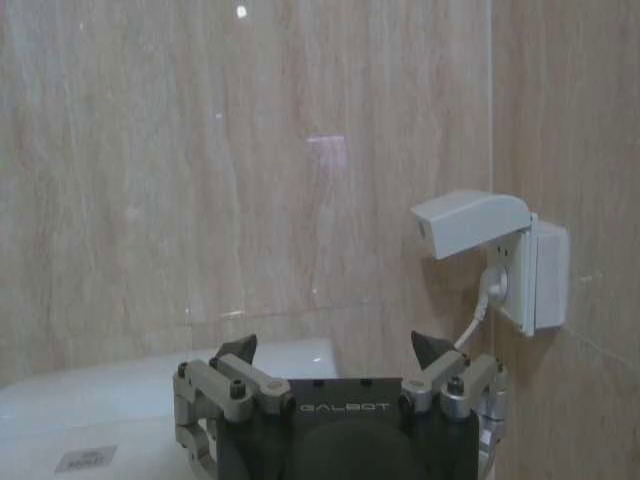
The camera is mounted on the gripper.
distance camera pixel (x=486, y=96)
Seen from the camera, pixel (x=486, y=96) lies at a depth of 42.6 centimeters.

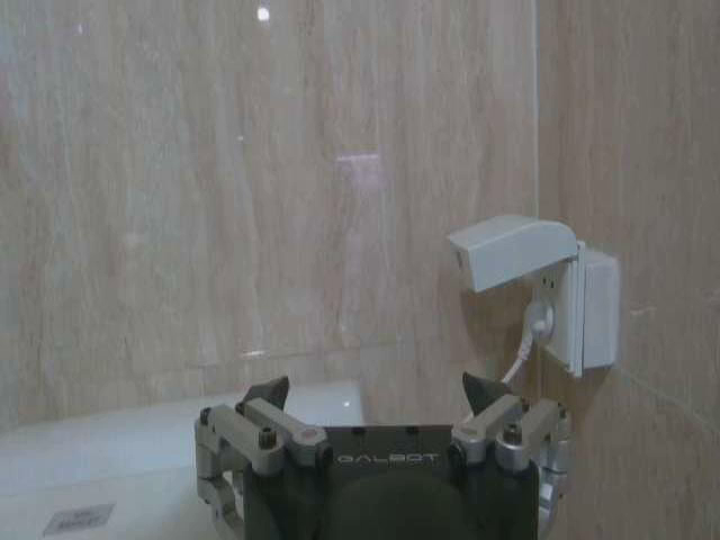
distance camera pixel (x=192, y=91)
Seen from the camera, pixel (x=192, y=91) lies at a depth of 41.2 centimeters.

